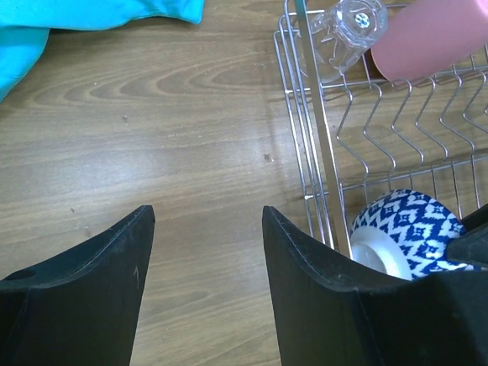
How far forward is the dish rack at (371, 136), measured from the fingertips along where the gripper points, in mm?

The dish rack at (371, 136): 196 millimetres.

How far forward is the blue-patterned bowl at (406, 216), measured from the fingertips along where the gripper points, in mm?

The blue-patterned bowl at (406, 216): 64 millimetres.

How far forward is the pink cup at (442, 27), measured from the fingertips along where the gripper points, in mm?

The pink cup at (442, 27): 196 millimetres.

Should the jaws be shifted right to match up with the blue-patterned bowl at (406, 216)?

Yes.

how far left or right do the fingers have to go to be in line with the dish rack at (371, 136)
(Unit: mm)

Approximately 182 millimetres right.

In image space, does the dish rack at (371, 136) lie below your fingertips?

No.

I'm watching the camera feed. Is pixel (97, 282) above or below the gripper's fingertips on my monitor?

Pixel (97, 282) appears below the gripper's fingertips in the picture.

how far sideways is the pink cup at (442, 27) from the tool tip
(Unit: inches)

Something like 7.8 inches right.

